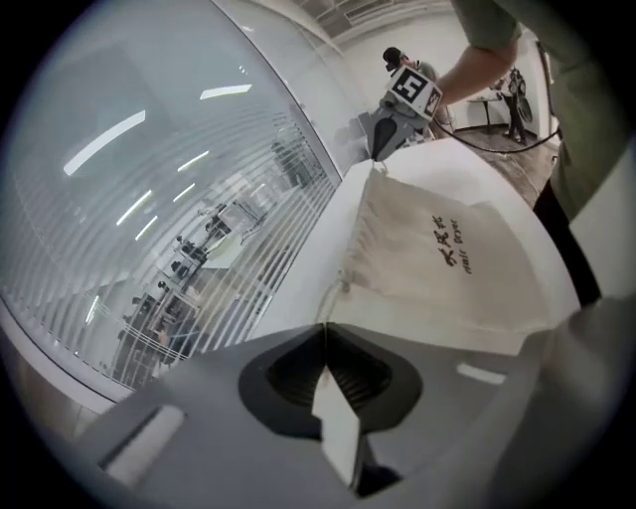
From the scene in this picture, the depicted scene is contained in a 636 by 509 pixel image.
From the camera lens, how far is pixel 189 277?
0.820 ft

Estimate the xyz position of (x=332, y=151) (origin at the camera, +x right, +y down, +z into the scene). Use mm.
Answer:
(71, -528, 699)

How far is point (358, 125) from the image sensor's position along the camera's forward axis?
3.780ft

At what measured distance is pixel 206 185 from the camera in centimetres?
28.4

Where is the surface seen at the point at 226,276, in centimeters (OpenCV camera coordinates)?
(-21.4, 5.7, 31.1)

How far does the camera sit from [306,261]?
41.3 centimetres

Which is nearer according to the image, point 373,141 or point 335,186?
point 373,141

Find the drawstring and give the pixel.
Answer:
(333, 302)

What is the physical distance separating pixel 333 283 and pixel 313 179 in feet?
1.553

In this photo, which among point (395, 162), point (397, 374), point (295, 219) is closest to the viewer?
point (397, 374)

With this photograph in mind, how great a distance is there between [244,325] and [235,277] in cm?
12.0

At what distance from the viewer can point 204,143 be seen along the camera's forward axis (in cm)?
26.8

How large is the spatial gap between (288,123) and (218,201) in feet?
1.464

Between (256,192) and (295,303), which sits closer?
(295,303)

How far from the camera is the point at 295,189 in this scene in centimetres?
50.7

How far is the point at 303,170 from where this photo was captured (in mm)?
546

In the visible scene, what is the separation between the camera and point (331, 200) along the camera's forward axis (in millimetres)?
629

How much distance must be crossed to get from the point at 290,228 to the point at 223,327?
13.29 inches
